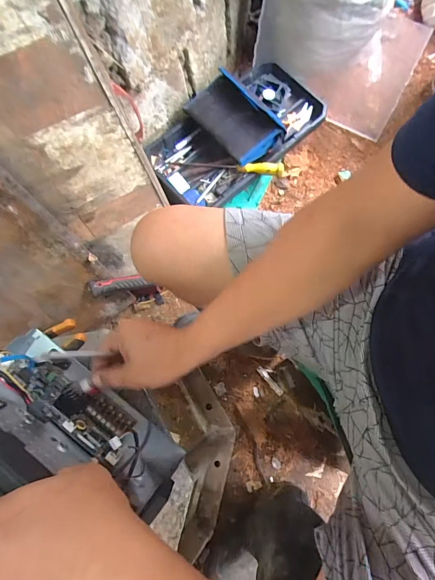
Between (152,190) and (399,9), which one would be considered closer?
(152,190)

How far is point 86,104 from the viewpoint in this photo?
21.69 inches

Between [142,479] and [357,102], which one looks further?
[357,102]

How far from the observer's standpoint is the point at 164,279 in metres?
0.42

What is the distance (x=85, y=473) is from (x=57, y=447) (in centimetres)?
14.7

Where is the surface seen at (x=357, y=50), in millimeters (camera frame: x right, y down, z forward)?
(401, -686, 993)

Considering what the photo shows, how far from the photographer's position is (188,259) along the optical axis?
39.9 centimetres

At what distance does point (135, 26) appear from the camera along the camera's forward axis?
0.67 meters

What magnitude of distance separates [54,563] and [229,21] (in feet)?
3.87

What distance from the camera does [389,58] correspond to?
1.08 metres

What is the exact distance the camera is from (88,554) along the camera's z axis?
0.18m

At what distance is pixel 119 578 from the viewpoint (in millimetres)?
173

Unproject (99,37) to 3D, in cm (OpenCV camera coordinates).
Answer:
(-21.7, -46.3, 64.9)

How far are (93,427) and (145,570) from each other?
267 millimetres

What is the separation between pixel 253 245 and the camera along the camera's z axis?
0.40 meters

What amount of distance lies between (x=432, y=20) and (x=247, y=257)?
3.906 ft

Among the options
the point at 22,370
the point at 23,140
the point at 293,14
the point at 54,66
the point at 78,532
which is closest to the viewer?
the point at 78,532

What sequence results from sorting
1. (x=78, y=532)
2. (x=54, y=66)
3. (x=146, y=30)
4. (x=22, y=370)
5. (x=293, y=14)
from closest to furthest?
(x=78, y=532)
(x=22, y=370)
(x=54, y=66)
(x=146, y=30)
(x=293, y=14)

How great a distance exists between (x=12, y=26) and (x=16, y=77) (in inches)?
2.32

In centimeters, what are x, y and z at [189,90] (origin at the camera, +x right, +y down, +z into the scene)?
(-7.1, -51.8, 91.1)

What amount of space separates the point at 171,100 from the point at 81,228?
16.12 inches

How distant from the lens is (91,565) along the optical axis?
178 mm

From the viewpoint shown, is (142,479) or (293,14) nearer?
(142,479)
